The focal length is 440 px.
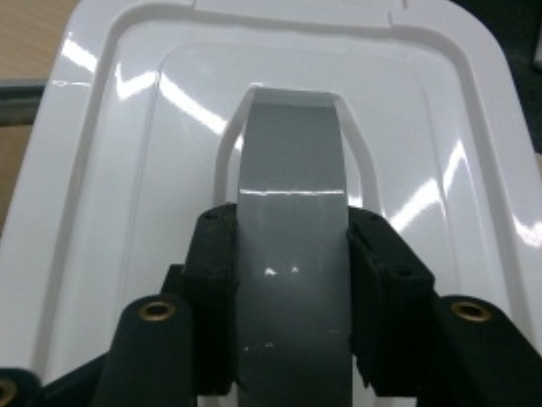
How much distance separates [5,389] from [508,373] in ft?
0.213

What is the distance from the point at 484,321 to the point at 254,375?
42mm

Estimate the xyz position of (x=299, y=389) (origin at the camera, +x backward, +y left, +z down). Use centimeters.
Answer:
(-8.3, -0.5, 3.6)

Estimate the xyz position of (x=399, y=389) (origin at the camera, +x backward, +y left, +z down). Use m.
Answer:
(-0.076, -0.022, 0.032)

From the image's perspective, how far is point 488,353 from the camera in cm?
6.1

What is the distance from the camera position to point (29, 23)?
1.472 ft

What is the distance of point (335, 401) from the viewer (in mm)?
84

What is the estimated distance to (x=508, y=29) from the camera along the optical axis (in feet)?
5.477

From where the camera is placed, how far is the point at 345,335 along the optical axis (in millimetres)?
85

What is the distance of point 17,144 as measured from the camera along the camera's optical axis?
0.265m

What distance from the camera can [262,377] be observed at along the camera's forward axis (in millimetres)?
83

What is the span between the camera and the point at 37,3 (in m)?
0.465

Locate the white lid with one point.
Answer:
(115, 202)
